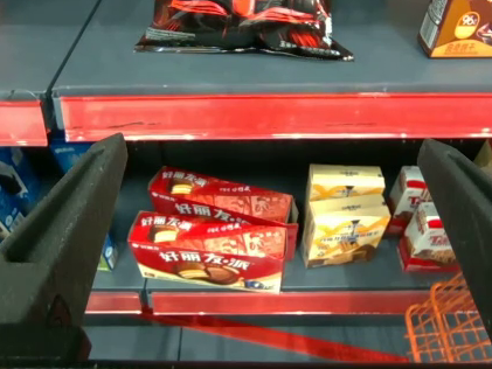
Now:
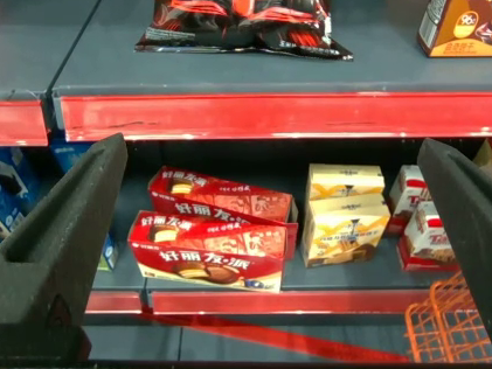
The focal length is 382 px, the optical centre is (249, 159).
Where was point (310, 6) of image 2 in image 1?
[310, 6]
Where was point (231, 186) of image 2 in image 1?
[232, 186]
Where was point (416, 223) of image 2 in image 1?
[417, 224]
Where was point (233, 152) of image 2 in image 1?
[233, 152]
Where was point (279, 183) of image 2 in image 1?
[279, 184]
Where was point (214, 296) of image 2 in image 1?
[214, 296]
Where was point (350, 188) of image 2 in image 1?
[350, 189]
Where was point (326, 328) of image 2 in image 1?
[326, 329]
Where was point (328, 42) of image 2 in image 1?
[329, 43]
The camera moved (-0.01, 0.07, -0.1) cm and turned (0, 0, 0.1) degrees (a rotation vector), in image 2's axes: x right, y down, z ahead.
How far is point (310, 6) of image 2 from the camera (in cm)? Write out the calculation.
In image 1: (310, 6)
Lens distortion: small
Without the rotation = (310, 6) rotated by (0, 0, -0.1) degrees = (310, 6)
Shift in x = 310 − 310 = 0 px, too small to triangulate
Depth ≈ 35.0 cm
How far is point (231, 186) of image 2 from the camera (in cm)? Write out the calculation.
In image 1: (232, 186)
Lens distortion: small
Without the rotation = (232, 186) rotated by (0, 0, -0.1) degrees = (232, 186)
Shift in x = 232 − 231 = 1 px, too small to triangulate
Depth ≈ 67.2 cm
